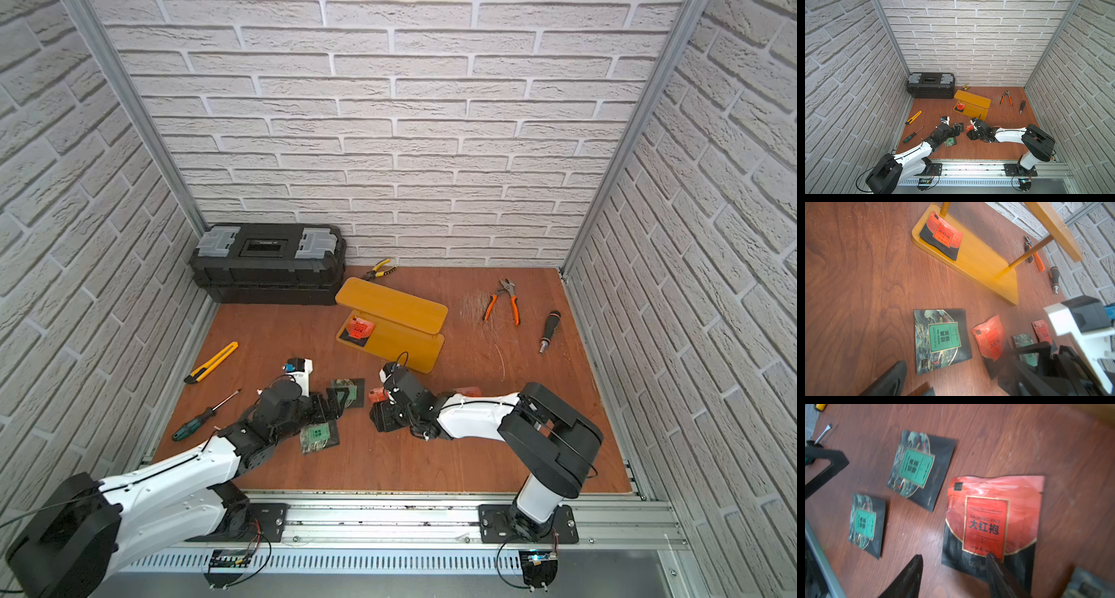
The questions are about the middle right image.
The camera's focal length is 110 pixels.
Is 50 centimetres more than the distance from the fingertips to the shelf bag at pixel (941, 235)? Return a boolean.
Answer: True
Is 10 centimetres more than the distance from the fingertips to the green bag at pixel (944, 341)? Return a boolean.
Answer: True
